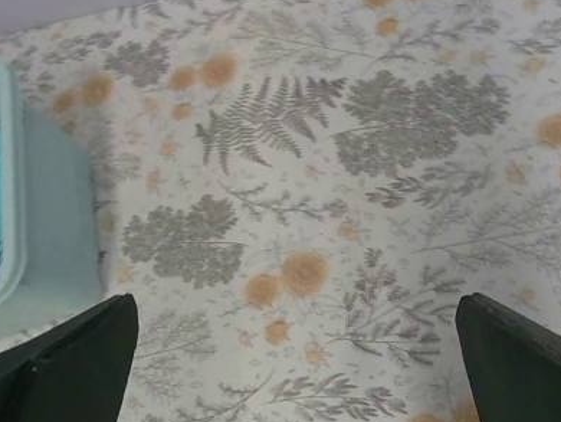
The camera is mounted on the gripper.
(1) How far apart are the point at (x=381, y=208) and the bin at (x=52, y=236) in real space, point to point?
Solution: 279 mm
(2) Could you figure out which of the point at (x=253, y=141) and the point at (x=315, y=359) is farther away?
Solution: The point at (x=253, y=141)
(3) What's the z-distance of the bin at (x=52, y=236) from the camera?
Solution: 475 mm
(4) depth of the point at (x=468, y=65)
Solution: 504 mm
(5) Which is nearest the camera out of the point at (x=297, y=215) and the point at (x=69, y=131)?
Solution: The point at (x=297, y=215)
